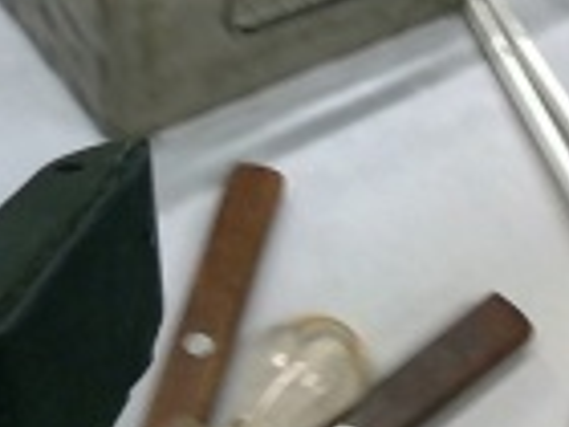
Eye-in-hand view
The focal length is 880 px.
How far is pixel column 254, row 14 from where the picture was taken?
0.274 m or so.
What's the length of the vector from pixel column 566, row 270 to pixel column 400, row 67?
Best guess: 0.093 m.
Checking: how far is pixel column 302, row 136 from my camera right now?
Roughly 0.275 m.
Distance of pixel column 432, row 233 relative to pixel column 254, row 14?
0.088 m
How much distance separates the camera from pixel column 566, row 270?
Estimated at 0.256 m.
